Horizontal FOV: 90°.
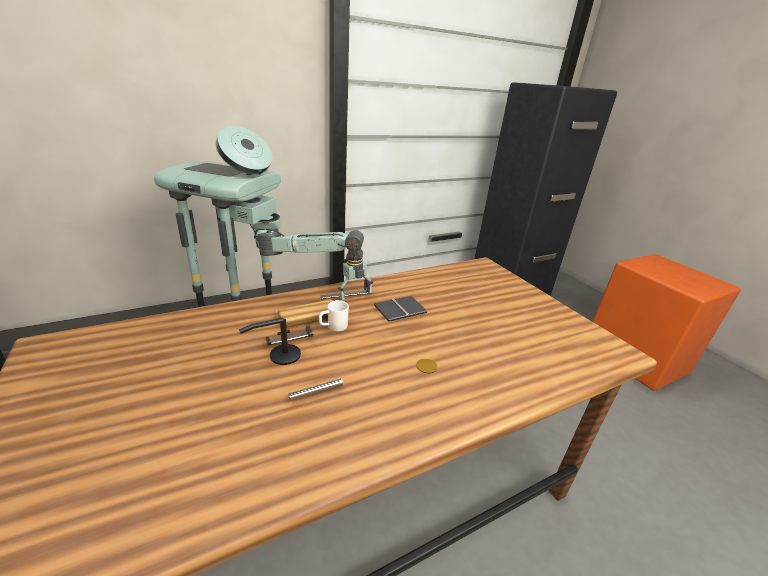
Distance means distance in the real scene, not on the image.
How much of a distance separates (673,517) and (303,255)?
8.914 feet

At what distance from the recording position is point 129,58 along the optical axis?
6.709 feet

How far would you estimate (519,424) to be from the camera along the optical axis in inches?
43.00

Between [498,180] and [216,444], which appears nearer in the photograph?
[216,444]

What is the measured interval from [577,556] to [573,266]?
2.91 m

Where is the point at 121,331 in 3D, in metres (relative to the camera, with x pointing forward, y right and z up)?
(1.311, -0.903, -0.150)

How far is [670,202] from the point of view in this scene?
302.9cm

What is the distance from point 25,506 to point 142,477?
0.694 feet

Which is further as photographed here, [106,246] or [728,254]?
[728,254]

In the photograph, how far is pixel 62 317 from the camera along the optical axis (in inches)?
97.55

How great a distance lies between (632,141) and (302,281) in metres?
3.01

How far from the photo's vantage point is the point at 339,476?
89.9 centimetres

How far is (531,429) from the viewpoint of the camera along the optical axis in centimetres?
214.8

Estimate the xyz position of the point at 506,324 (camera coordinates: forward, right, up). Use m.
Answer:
(1.519, 0.488, -0.146)

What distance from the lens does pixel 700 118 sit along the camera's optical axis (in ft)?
9.08

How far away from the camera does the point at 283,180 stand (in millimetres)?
2717

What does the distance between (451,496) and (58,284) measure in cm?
262.0

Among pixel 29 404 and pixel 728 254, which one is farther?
pixel 728 254

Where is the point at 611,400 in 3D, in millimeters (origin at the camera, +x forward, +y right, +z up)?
(1483, 885, -438)

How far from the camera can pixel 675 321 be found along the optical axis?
2296 mm

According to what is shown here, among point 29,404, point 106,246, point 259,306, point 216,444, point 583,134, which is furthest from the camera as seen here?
point 583,134

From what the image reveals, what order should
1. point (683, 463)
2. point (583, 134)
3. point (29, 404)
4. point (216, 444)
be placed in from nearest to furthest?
point (216, 444) → point (29, 404) → point (683, 463) → point (583, 134)

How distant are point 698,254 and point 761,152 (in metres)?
0.76
